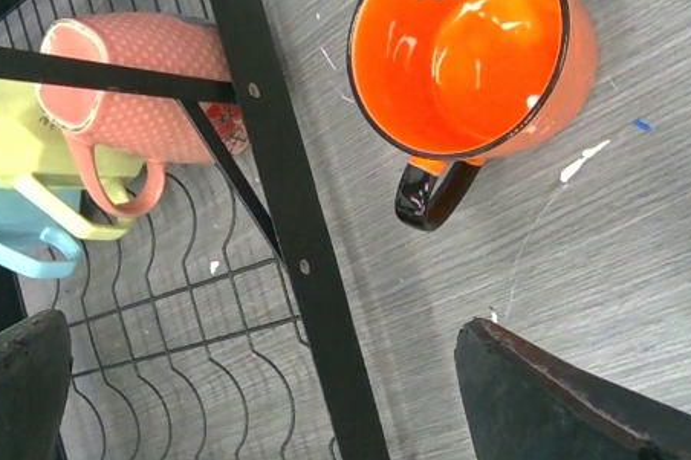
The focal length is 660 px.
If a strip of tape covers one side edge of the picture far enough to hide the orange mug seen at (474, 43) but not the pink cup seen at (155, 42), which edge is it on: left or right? Right
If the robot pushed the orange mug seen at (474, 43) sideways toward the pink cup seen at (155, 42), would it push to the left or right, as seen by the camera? Left
